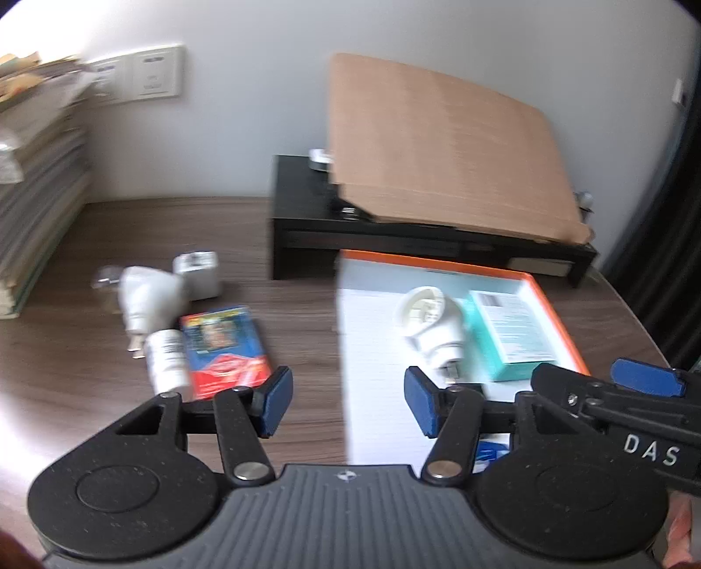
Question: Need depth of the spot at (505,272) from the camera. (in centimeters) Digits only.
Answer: 34.9

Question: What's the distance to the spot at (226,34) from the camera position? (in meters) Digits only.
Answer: 0.311

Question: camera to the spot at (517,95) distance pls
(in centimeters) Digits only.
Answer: 42.4

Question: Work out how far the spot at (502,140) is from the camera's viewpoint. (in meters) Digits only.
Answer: 0.389

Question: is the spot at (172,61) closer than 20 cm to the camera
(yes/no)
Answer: no

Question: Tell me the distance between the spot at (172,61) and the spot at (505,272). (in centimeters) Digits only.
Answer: 52.3

